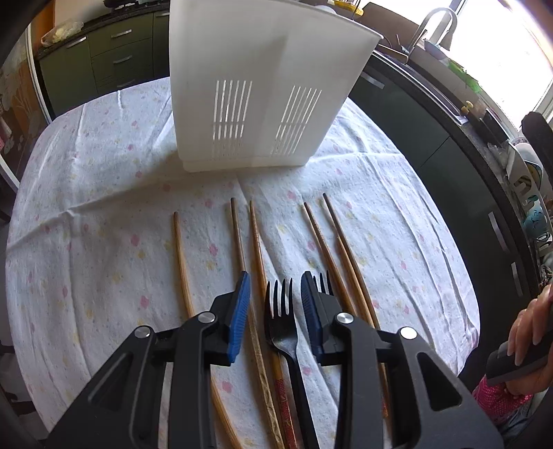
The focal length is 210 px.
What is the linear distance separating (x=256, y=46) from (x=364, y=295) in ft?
0.680

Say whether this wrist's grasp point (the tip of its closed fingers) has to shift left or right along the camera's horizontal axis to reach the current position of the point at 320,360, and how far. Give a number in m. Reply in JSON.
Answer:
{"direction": "right", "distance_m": 0.017}

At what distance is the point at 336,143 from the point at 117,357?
30.0cm

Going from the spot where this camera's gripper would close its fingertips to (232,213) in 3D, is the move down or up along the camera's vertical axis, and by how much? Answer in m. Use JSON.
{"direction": "up", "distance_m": 0.046}

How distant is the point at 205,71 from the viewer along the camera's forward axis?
101mm

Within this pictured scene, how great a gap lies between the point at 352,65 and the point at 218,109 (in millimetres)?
104

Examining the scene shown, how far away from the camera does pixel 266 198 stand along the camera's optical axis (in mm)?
193

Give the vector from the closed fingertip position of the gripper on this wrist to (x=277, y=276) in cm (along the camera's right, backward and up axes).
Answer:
(0.2, -3.4, -0.5)

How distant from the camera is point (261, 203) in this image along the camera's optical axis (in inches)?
7.42

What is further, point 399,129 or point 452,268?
point 399,129

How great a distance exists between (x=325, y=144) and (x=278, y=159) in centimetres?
8.7

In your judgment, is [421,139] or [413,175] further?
[421,139]

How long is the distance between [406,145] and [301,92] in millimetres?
555

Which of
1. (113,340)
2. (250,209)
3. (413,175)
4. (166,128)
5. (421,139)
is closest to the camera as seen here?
(113,340)

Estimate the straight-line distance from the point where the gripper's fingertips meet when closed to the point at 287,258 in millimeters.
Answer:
44

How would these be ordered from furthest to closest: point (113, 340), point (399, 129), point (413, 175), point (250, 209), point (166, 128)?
point (399, 129)
point (413, 175)
point (166, 128)
point (250, 209)
point (113, 340)

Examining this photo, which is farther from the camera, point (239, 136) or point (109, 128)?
point (109, 128)

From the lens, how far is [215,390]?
0.112 metres

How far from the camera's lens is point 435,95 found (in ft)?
1.963

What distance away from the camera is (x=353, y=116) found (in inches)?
12.66

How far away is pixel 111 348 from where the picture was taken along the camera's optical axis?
0.340ft

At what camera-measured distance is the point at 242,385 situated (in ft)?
0.393

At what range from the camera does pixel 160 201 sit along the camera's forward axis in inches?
6.58

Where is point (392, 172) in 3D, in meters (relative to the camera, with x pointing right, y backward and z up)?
(0.173, -0.272, 0.079)

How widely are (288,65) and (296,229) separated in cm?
13.4

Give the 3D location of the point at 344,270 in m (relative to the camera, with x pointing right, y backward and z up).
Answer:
(0.062, -0.181, -0.039)

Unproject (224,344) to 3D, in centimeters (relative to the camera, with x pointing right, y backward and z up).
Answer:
(-1.9, -6.8, -4.3)
